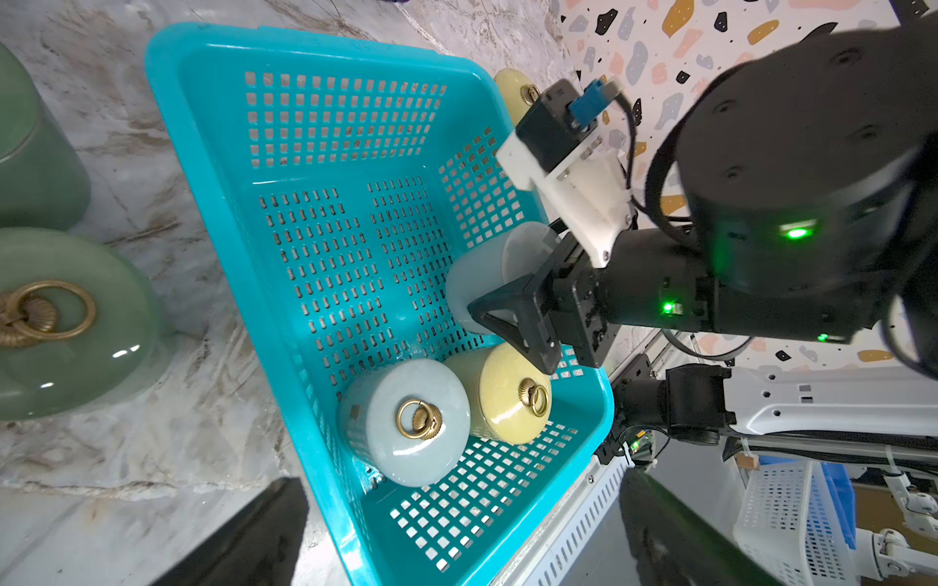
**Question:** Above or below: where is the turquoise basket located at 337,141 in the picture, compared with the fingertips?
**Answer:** Above.

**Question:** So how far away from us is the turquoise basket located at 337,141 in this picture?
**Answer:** About 284 millimetres.

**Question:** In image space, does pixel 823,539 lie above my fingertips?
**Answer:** No.

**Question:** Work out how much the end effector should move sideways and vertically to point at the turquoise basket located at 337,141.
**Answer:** Left: 110 millimetres and up: 77 millimetres.

